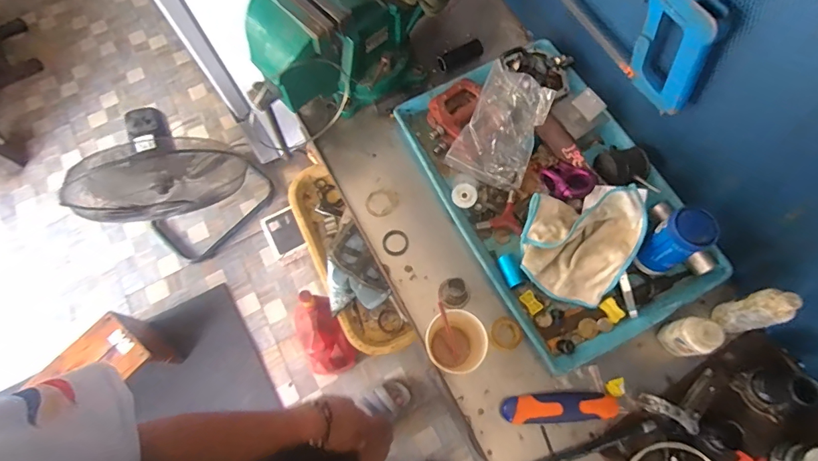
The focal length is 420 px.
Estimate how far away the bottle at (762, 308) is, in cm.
51.9
